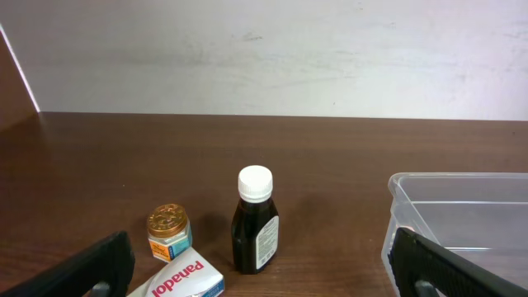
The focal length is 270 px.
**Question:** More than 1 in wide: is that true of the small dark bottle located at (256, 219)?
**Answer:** yes

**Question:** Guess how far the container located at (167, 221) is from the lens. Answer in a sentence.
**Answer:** The distance between the camera and the container located at (167, 221) comes out to 10.3 in.

